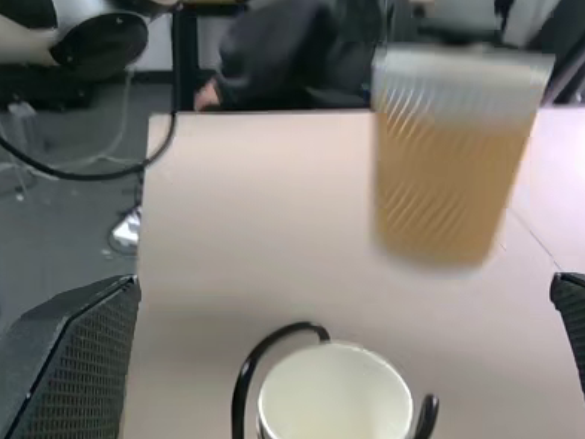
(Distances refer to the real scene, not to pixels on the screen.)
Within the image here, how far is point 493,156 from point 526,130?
0.016 meters

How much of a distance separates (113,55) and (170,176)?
0.254 m

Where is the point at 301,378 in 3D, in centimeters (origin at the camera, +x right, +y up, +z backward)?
(0.4, -7.3, -26.9)

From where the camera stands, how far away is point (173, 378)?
1.338 feet

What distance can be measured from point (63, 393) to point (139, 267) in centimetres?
45.8

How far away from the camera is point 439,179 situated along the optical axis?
241 mm

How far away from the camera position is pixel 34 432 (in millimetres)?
63

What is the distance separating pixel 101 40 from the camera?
15.41 inches

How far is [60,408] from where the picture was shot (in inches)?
2.74

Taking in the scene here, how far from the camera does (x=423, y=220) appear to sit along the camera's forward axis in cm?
25.4

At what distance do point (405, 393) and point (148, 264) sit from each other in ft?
1.038

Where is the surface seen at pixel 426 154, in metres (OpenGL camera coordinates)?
(0.054, 0.026, -0.237)

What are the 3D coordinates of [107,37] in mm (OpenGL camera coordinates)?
(-123, 121, -391)

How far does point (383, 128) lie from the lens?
0.804 ft

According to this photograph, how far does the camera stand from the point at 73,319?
0.254 feet

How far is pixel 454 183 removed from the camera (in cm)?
24.1
